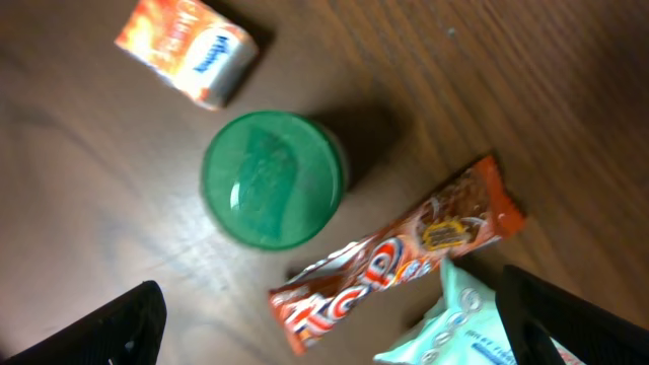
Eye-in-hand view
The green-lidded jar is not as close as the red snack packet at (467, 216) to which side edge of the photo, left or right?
right

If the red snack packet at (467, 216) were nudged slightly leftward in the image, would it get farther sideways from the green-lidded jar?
no

